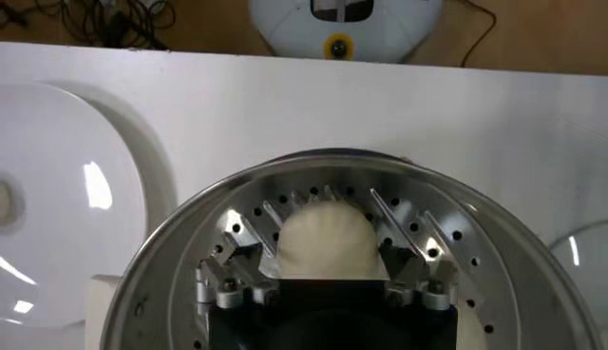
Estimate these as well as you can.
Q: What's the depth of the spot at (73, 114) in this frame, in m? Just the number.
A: 0.392
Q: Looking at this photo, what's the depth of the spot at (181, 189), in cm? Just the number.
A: 40.6
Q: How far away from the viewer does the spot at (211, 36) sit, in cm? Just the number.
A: 108.2
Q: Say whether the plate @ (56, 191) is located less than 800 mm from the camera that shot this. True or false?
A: true
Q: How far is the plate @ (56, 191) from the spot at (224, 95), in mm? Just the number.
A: 267
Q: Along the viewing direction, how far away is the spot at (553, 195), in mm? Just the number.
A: 371
